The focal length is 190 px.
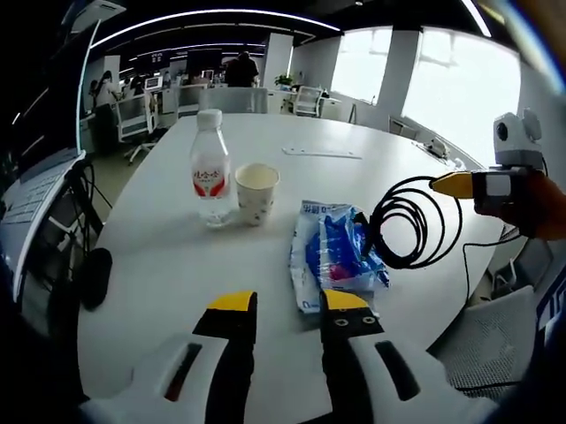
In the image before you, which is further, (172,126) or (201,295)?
(172,126)

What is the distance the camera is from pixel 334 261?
0.794 ft

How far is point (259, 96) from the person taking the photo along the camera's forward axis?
0.986 m

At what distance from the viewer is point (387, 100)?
237.2cm

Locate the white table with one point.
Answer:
(177, 265)

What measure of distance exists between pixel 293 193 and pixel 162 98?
4.967 meters

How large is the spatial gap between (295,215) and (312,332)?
20.2 centimetres

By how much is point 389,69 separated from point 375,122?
1065mm

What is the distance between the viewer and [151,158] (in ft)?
1.426

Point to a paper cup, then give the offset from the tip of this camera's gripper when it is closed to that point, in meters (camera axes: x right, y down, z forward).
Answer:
[258,194], offset (-0.038, -0.072, 0.125)

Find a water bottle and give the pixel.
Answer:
(210, 181)

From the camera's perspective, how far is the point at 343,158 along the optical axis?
59.4 cm

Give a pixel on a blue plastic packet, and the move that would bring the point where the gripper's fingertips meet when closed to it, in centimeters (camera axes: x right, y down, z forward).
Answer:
(333, 257), offset (6.5, 1.4, 12.3)

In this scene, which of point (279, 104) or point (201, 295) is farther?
point (279, 104)

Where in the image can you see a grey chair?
[495, 353]

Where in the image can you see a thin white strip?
(322, 153)

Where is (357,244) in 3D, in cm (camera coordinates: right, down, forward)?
(10.3, 5.0, 26.2)

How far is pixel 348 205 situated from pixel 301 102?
316.2 centimetres

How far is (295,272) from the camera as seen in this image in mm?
232

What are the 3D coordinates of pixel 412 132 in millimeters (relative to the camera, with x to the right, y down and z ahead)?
(1707, -1072, 1999)

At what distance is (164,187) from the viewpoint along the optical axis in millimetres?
339

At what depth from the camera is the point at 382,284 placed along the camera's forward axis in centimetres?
22.1

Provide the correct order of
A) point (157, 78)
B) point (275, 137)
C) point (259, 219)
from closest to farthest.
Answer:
point (259, 219), point (275, 137), point (157, 78)
